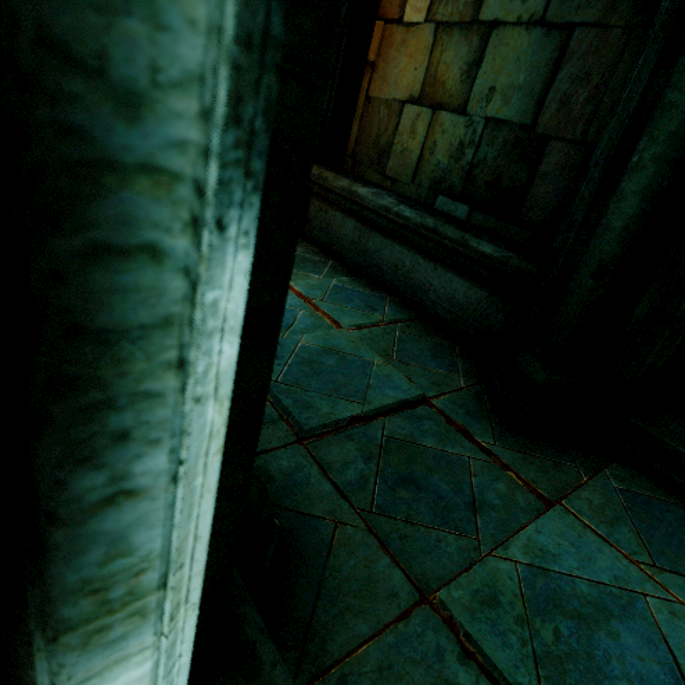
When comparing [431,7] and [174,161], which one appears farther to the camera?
[431,7]

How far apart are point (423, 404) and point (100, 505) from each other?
8.98 feet

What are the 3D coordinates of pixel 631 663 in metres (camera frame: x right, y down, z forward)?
(1.04, 1.15, 1.71)

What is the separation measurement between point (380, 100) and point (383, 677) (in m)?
5.02

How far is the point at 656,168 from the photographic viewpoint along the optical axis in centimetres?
231

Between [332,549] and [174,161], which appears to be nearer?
[174,161]

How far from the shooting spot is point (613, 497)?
249 cm

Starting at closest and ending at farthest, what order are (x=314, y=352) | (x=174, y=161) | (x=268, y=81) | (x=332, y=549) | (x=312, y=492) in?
1. (x=174, y=161)
2. (x=268, y=81)
3. (x=332, y=549)
4. (x=312, y=492)
5. (x=314, y=352)

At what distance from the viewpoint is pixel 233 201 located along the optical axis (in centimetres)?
30

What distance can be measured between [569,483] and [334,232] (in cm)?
365

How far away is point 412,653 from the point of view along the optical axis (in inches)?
62.4

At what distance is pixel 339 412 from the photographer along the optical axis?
2542 mm

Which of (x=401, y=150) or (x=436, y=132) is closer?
(x=436, y=132)

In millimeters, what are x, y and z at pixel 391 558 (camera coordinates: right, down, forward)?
(196, 871, 1879)

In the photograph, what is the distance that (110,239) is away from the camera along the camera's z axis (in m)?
0.21

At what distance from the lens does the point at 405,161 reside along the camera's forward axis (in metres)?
4.66

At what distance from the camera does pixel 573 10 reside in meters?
3.21

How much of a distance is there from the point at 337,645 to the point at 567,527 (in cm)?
129

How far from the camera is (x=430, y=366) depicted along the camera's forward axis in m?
3.34

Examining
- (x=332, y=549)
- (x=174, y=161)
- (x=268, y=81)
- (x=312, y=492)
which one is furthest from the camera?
(x=312, y=492)

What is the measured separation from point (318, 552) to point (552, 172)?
10.8ft

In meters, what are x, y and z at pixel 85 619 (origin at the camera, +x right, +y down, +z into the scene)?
(-0.19, 0.21, 0.34)

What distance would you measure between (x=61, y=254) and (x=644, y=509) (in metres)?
2.99
